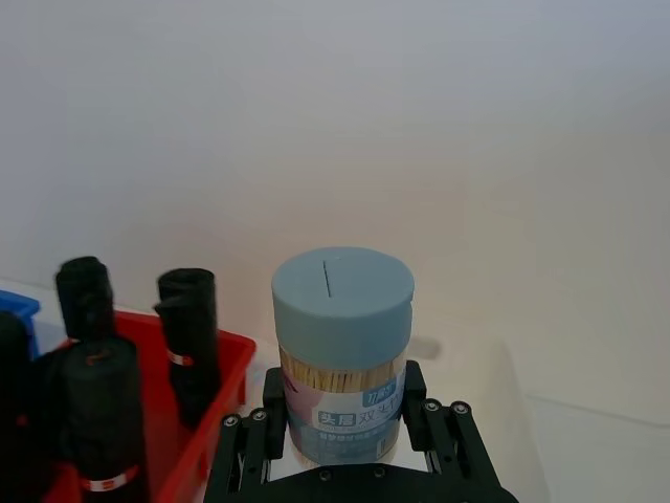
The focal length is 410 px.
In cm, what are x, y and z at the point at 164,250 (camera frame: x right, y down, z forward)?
(-21.4, -0.1, 52.3)

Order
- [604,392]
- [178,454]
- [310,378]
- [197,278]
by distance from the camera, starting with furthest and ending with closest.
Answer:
[604,392], [178,454], [197,278], [310,378]

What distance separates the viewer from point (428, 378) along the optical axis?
44.8 cm

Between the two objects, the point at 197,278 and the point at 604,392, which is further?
the point at 604,392

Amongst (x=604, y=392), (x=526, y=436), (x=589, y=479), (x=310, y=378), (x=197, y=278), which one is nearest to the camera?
(x=310, y=378)

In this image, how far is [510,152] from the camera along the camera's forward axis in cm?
39.1

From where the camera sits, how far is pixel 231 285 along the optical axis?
523mm

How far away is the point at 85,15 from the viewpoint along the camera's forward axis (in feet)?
1.390

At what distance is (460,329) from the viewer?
0.423 metres

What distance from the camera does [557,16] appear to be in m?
0.341

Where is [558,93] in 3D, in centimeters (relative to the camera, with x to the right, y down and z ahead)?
(20.0, -14.1, 36.4)

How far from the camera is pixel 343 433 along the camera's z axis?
0.445ft

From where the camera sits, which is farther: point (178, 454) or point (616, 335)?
point (616, 335)

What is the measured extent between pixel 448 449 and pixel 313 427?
4.4 centimetres

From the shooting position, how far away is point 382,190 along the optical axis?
0.433 meters

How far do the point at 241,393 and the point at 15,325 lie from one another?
21.3 cm

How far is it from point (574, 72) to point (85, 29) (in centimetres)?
48.2

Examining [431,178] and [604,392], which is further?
[604,392]

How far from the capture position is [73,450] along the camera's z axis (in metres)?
0.258

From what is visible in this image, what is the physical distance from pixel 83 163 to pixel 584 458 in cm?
65.4

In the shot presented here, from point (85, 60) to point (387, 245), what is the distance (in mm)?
385

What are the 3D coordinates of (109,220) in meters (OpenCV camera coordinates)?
(-0.284, -0.040, 0.519)

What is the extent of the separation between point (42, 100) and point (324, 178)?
34.1 centimetres
